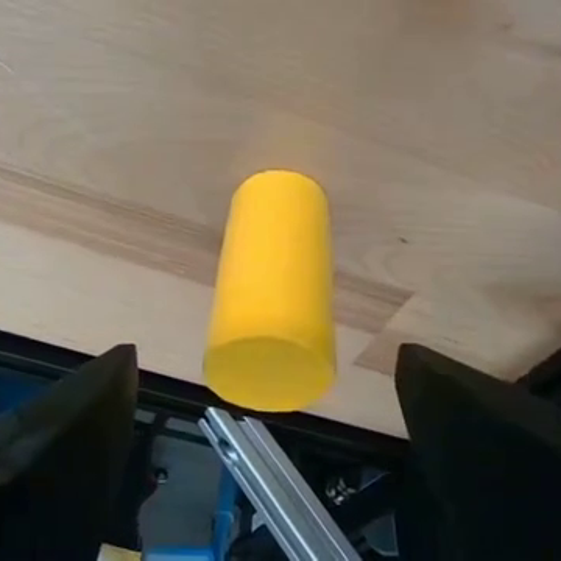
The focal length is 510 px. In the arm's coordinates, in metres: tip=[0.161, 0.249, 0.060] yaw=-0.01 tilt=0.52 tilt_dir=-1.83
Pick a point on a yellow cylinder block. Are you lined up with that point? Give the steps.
Yellow cylinder block: at (271, 292)
Where the gripper would land: (277, 367)
Gap right in the picture ~ -0.003 m
Gap up in the picture ~ 0.013 m
Picture right, in the arm's axes = (cos(yaw), sin(yaw)) = (cos(-0.01), sin(-0.01)) = (1.000, -0.010)
Picture up, in the arm's axes = (-sin(yaw), cos(yaw)) = (0.010, 1.000)
Move = gap right * picture right + gap up * picture up = -0.003 * (1.000, -0.010) + 0.013 * (0.010, 1.000) = (-0.003, 0.013) m
Target = tip + move = (0.161, 0.249) + (-0.003, 0.013) = (0.158, 0.262) m
Distance to move = sqrt((-0.003)**2 + 0.013**2) = 0.013 m
Lined up (within 0.02 m)? 0.013 < 0.02, so yes
